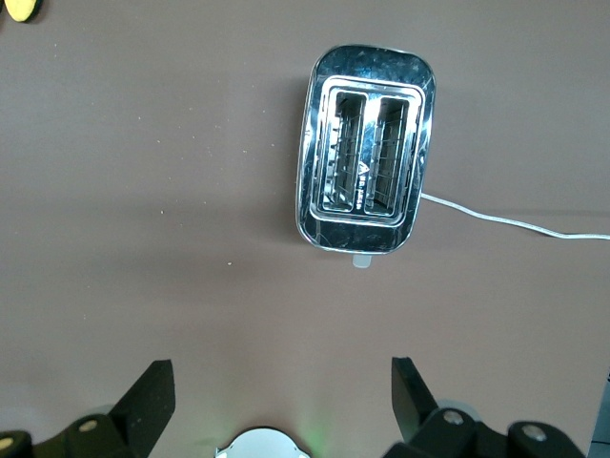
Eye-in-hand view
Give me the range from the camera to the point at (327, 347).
The distance from the camera to the point at (327, 347) comes out to 68.1 cm.
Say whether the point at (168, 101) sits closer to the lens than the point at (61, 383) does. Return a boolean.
true
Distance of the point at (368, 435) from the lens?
From the lens, the point at (368, 435) is about 72.4 cm away.
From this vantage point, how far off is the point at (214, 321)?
From where the picture was taken, the point at (214, 321) is about 66.3 cm away.
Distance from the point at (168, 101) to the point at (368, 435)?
The direct distance between the point at (368, 435) and the point at (168, 101) works out to 71.3 cm.
